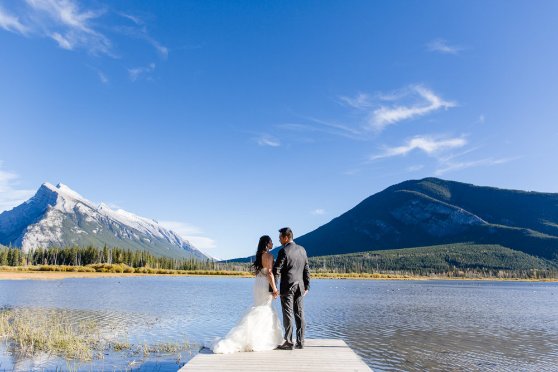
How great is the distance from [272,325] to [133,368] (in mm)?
5810

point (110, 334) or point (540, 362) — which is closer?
point (540, 362)

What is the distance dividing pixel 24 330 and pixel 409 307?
33895mm

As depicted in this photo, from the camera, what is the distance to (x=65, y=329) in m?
19.0

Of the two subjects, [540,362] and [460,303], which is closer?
[540,362]

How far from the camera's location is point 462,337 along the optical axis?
67.7 feet

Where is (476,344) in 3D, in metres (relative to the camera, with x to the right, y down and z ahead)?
(10.10, 8.12, 18.48)

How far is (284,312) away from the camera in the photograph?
1009 cm

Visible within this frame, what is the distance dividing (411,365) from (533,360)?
5.96 m

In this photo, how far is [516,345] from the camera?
18734mm

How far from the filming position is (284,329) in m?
10.1

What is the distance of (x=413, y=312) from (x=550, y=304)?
26321 mm

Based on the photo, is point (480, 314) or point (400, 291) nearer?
point (480, 314)

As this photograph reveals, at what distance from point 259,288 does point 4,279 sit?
290 ft

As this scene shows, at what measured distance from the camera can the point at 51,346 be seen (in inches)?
585

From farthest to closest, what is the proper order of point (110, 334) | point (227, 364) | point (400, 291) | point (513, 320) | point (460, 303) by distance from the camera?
point (400, 291) > point (460, 303) > point (513, 320) > point (110, 334) > point (227, 364)

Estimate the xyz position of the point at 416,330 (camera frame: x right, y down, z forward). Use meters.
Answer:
(8.60, 9.04, 22.66)

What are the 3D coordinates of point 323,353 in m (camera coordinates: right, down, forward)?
(1.19, 4.52, 9.74)

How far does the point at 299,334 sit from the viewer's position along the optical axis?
10148mm

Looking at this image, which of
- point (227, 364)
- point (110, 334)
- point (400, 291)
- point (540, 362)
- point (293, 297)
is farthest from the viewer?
point (400, 291)

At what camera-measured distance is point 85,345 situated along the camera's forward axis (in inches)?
585

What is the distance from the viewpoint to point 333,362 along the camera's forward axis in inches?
349

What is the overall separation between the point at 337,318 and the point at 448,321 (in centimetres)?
838
